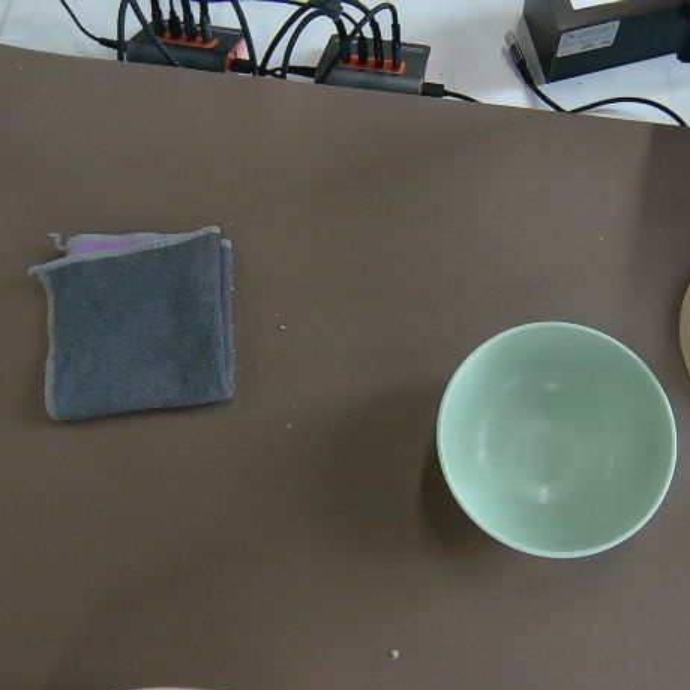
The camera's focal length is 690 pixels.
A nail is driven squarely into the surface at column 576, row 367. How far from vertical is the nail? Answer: 51°
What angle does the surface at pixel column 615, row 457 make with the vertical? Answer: 42°
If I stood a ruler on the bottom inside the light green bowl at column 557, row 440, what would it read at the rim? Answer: 4.6 centimeters
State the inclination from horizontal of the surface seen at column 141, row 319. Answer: 2°
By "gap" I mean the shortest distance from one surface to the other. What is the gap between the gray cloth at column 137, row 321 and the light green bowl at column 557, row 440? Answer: 14.1 centimeters
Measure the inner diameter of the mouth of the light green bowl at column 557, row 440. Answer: 12.3 centimeters
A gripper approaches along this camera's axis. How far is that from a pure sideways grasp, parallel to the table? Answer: 73°
